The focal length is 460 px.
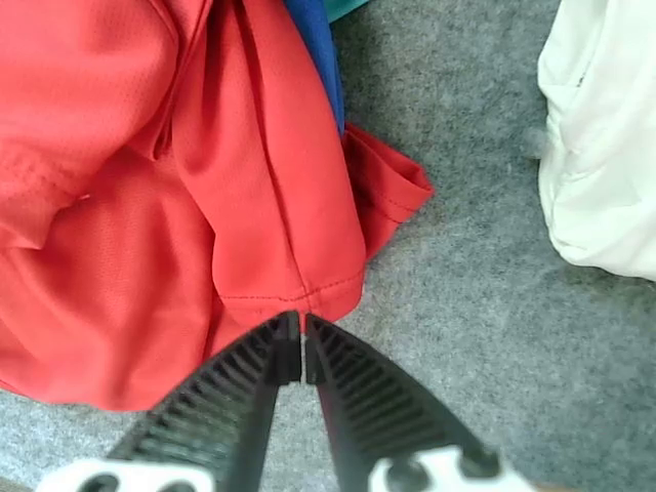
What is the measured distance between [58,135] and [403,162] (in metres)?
0.125

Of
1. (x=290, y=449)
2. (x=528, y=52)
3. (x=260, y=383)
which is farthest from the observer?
(x=290, y=449)

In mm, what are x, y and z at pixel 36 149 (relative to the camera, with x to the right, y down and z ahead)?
(-77, -26, 123)

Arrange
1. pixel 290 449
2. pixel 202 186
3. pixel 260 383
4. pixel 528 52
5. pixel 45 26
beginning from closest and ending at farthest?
pixel 260 383 → pixel 45 26 → pixel 202 186 → pixel 528 52 → pixel 290 449

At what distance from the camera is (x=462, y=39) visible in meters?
0.194

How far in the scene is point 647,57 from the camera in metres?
0.154

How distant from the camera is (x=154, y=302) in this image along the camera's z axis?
190 millimetres

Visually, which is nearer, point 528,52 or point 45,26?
point 45,26

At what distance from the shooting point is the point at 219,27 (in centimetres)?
14.6

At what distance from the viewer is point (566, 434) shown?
0.213m

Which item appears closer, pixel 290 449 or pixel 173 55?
pixel 173 55

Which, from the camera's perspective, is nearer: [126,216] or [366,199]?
[126,216]

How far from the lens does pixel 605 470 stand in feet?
0.699

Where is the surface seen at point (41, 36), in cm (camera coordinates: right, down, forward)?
(-7.5, -5.5, 12.1)

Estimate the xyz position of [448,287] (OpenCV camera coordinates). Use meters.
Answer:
(0.056, 0.019, 0.211)

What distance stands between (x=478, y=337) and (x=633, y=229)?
7.8 cm

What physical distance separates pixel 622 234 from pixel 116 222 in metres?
0.183

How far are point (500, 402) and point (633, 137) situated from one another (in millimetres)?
125

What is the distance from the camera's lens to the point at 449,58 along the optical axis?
0.196 meters

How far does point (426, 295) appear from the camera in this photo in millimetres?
213

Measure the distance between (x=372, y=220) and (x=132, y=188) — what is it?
0.093m

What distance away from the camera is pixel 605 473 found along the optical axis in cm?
21.3

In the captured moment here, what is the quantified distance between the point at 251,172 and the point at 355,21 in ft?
0.307
